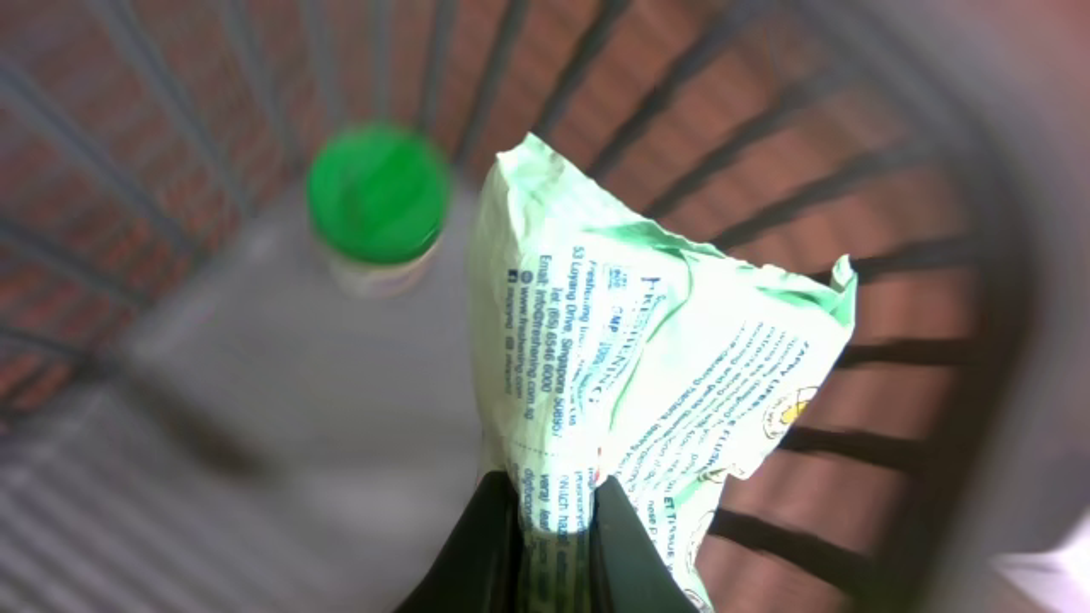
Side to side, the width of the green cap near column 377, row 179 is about 6 centimeters.
